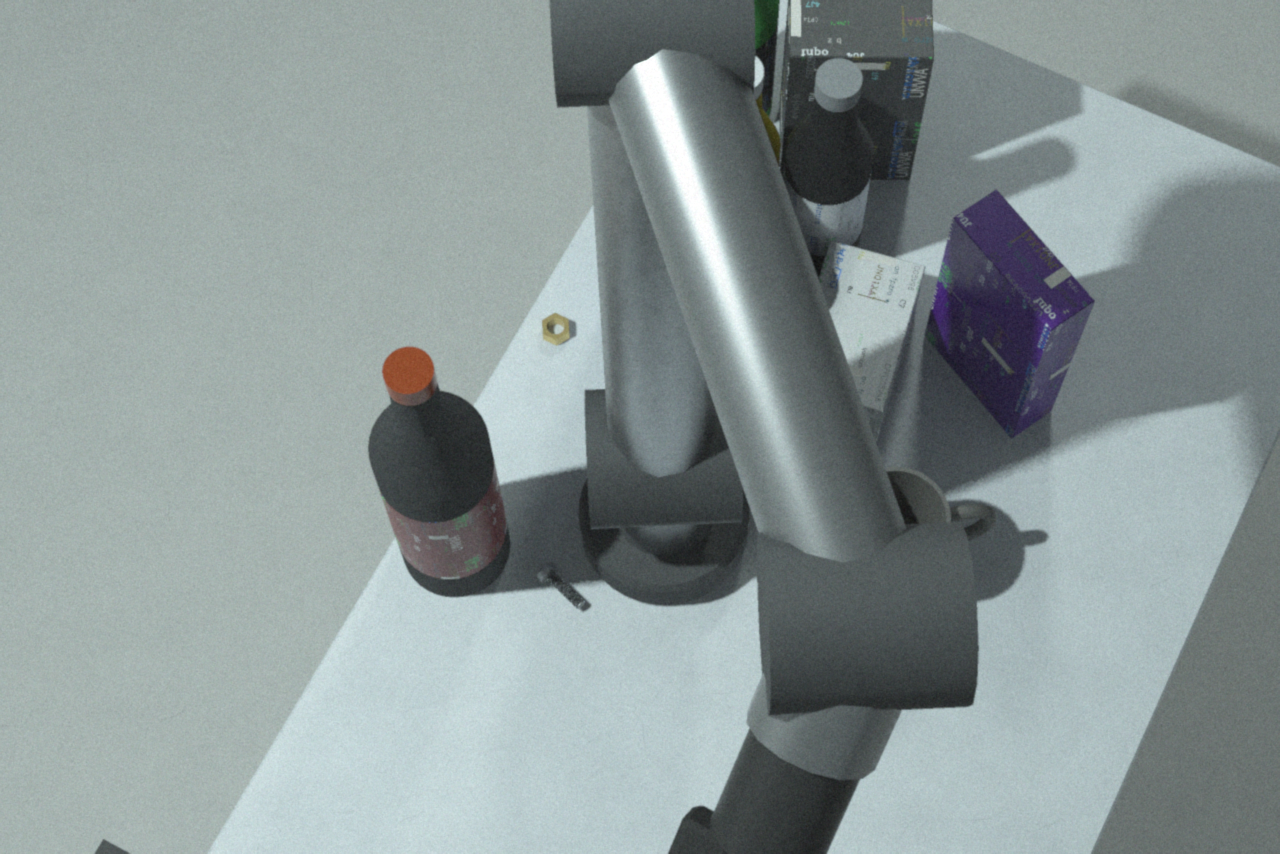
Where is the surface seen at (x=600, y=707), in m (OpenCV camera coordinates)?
(-0.027, 0.191, 1.507)

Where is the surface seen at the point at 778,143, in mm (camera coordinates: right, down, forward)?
(94, -193, 1510)

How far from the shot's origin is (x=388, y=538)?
2.439 metres

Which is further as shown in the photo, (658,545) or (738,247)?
(658,545)

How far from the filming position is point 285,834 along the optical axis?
58.13 inches

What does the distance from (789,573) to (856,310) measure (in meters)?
0.534

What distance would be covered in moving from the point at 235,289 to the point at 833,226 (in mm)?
1175

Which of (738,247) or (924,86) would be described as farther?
(924,86)

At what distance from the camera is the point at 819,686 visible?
1.040 metres

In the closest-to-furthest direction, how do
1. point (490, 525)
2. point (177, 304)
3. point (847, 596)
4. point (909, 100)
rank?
point (847, 596) < point (490, 525) < point (909, 100) < point (177, 304)

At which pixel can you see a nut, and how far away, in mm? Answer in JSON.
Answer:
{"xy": [552, 321], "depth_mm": 1613}

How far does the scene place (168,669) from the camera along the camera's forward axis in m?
2.386

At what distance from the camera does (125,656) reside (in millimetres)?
2392

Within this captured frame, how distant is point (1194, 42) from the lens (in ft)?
8.752

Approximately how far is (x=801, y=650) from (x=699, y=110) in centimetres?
26.1

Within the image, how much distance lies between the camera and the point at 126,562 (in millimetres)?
2433

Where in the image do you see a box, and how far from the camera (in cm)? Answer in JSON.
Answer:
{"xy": [882, 60], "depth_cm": 150.6}

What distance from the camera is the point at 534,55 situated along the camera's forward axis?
2.675 m

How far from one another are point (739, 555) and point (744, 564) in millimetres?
19
